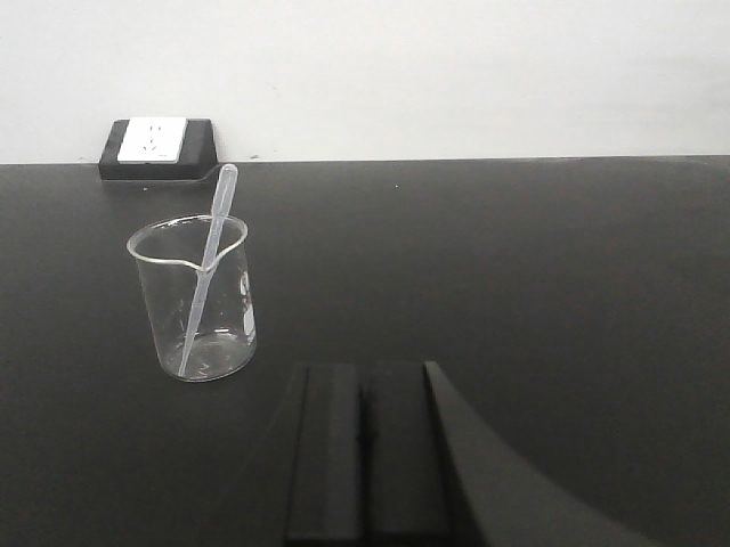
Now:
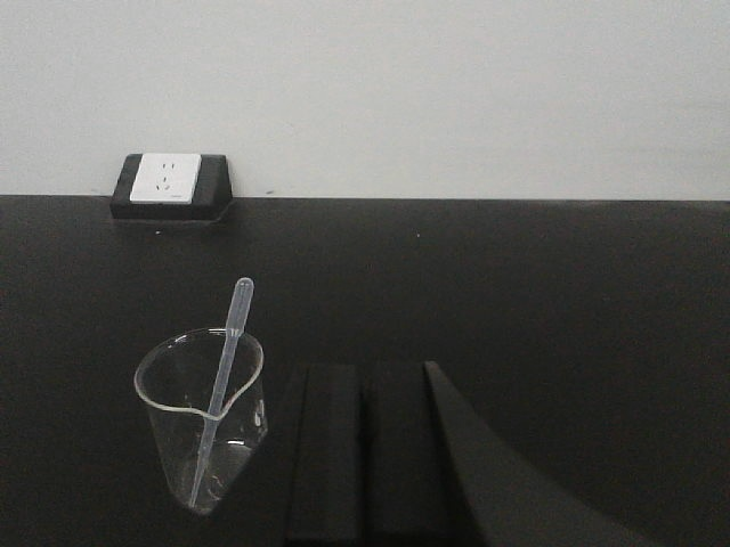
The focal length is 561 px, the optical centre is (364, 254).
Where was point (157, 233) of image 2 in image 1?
[145, 189]
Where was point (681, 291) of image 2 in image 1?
[647, 217]
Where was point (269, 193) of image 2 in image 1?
[254, 157]
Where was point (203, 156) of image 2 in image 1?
[189, 120]
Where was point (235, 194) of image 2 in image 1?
[220, 158]
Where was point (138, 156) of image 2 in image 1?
[126, 121]
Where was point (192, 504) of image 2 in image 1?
[181, 374]
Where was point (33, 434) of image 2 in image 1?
[26, 335]
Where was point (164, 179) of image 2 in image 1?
[151, 140]
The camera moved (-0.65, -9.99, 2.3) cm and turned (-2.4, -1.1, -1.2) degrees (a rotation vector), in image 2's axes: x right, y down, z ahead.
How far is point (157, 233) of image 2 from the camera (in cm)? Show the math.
Same point in image 1: (145, 189)
Lens distortion: small
Corrected for the turn = (145, 189) rotated by (2.4, 1.1, 1.2) degrees = (158, 161)
Disparity in y = 161 - 233 = -72 px
Pixels from centre = 161 - 254 = -93 px
Depth = (focal length · move down - pixels from centre · move ahead) / disparity = (561 · (-9.99) - (-93) · 2.3) / (-72) = (-5604.39 - (-213.9)) / (-72) = -5390.49 / (-72) = 74.9 cm
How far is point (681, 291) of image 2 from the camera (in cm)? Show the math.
Same point in image 1: (647, 217)
Lens distortion: small
Corrected for the turn = (647, 217) rotated by (2.4, 1.1, 1.2) degrees = (663, 199)
Disparity in y = 199 - 291 = -92 px
Pixels from centre = 199 - 254 = -55 px
Depth = (focal length · move down - pixels from centre · move ahead) / disparity = (561 · (-9.99) - (-55) · 2.3) / (-92) = (-5604.39 - (-126.5)) / (-92) = -5477.89 / (-92) = 59.5 cm
